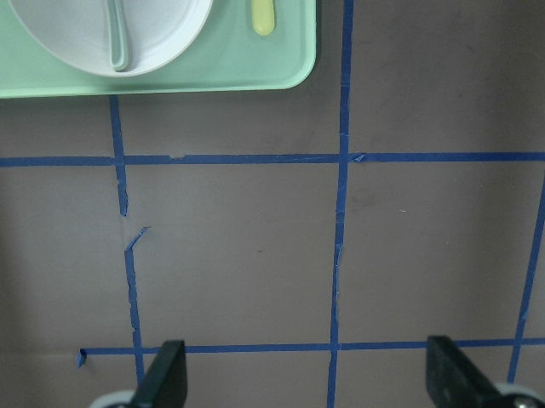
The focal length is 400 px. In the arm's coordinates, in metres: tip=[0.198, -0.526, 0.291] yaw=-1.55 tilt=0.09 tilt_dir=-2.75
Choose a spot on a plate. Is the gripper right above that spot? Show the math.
Plate: at (51, 25)
Spot straight below the gripper: (277, 207)
Error right in the image ≈ -0.221 m
Error up in the image ≈ 0.193 m
Image right, in the arm's axes = (cos(yaw), sin(yaw)) = (cos(-1.55), sin(-1.55)) = (0.021, -1.000)
Image up, in the arm's axes = (-sin(yaw), cos(yaw)) = (1.000, 0.021)
Move = error right × image right + error up × image up = -0.221 × (0.021, -1.000) + 0.193 × (1.000, 0.021) = (0.188, 0.225) m
Goal = tip + move = (0.198, -0.526) + (0.188, 0.225) = (0.386, -0.301) m
Distance to move = √(0.188² + 0.225²) = 0.293 m
Lined up (within 0.02 m)? 0.293 ≥ 0.02, so no
